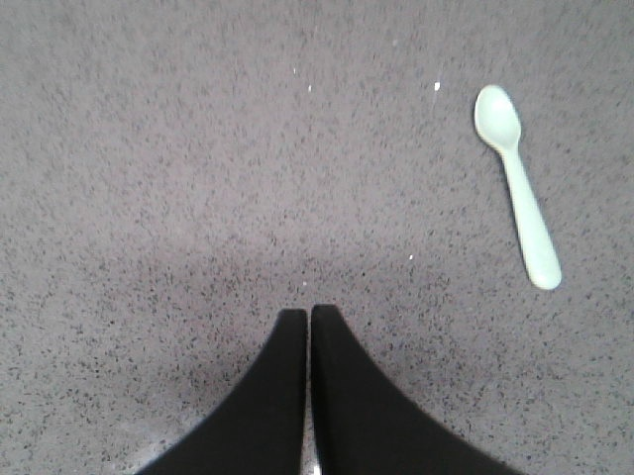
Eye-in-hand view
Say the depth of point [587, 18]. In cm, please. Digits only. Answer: 43.0
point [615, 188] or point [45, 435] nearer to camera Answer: point [45, 435]
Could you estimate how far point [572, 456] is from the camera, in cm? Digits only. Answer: 30.1
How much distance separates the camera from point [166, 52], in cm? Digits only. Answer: 40.2
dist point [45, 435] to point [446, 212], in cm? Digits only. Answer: 29.7
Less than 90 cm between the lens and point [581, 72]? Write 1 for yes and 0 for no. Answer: 1
